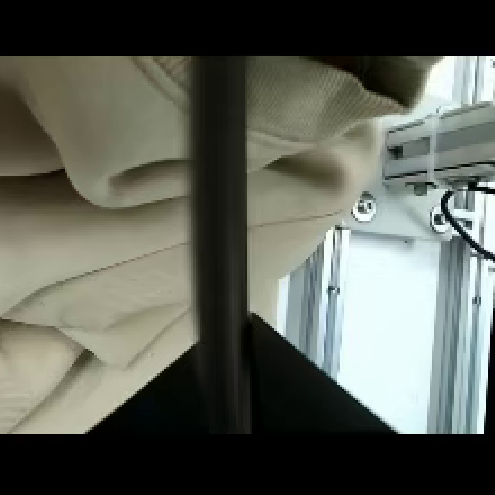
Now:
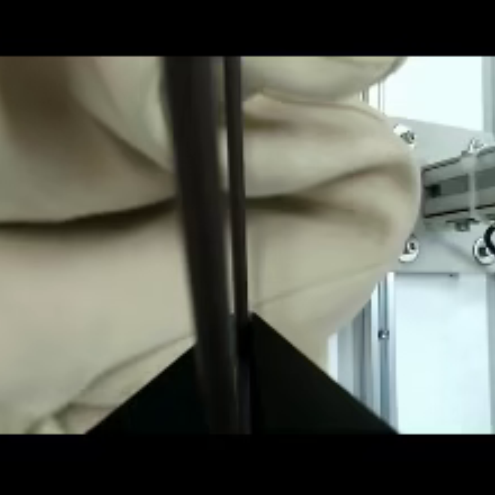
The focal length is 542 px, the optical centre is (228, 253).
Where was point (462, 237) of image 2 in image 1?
[420, 202]
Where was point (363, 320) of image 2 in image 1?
[315, 274]
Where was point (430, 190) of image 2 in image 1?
[393, 152]
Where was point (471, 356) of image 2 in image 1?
[417, 321]
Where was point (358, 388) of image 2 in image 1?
[304, 340]
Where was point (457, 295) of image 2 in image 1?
[410, 260]
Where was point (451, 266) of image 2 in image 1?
[406, 230]
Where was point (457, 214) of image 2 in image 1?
[416, 176]
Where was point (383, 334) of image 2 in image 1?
[334, 289]
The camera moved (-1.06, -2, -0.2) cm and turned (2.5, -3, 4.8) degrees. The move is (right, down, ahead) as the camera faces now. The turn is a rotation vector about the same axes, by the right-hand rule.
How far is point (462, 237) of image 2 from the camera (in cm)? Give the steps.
In image 1: (420, 202)
Lens distortion: small
With the camera's turn undone = (420, 202) rotated by (-2.5, 3, -4.8) degrees = (448, 208)
Shift in y = 208 - 237 = -29 px
Pixels from centre = 208 - 253 = -45 px
Depth = (focal length * move down - pixels from centre * move ahead) / shift = (542 * (-2) - (-45) * (-0.2)) / (-29) = (-1084 - 9) / (-29) = -1093 / (-29) = 37.7 cm
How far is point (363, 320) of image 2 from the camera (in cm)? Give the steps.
In image 1: (315, 274)
Lens distortion: small
With the camera's turn undone = (315, 274) rotated by (-2.5, 3, -4.8) degrees = (347, 289)
Shift in y = 289 - 320 = -31 px
Pixels from centre = 289 - 253 = 36 px
Depth = (focal length * move down - pixels from centre * move ahead) / shift = (542 * (-2) - 36 * (-0.2)) / (-31) = (-1084 - (-7.2)) / (-31) = -1076.8 / (-31) = 34.7 cm
